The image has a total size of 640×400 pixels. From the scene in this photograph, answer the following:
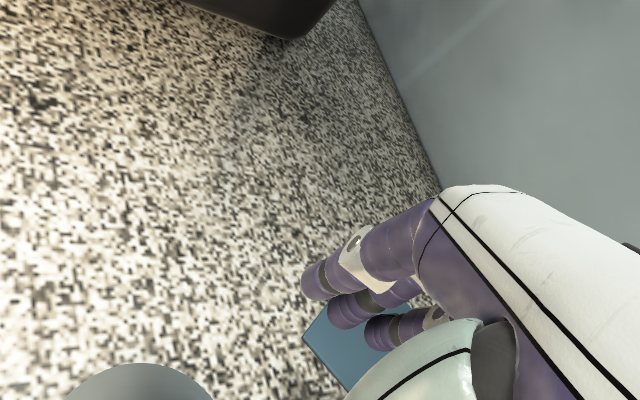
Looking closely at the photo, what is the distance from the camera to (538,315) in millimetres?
75

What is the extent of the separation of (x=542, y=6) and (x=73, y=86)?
0.35 m

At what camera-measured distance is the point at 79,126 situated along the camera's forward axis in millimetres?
269

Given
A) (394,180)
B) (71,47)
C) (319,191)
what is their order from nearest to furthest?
(71,47) < (319,191) < (394,180)

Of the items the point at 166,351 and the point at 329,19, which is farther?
the point at 329,19

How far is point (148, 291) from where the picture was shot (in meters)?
0.25

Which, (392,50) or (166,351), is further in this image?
(392,50)

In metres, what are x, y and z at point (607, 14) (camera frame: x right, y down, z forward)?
(0.205, -0.132, 0.387)

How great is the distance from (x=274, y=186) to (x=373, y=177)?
106 millimetres

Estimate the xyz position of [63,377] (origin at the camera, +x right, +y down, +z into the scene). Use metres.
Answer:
(-0.098, 0.068, 0.206)

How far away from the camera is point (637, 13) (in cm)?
37.2

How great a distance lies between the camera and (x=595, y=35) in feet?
1.28

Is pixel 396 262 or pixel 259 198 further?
pixel 259 198

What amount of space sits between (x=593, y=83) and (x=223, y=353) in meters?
0.32

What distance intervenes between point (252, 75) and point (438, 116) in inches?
7.24

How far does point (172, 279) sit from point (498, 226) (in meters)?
0.19

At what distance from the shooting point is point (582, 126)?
393mm

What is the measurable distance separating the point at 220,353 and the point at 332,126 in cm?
21.7

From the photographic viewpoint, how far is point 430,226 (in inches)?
4.73

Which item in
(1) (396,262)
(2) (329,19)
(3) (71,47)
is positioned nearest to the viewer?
(1) (396,262)

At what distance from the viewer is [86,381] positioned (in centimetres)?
20.8

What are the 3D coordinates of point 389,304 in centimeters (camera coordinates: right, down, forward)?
(2.5, 3.7, 19.2)

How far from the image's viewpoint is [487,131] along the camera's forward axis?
1.471 ft
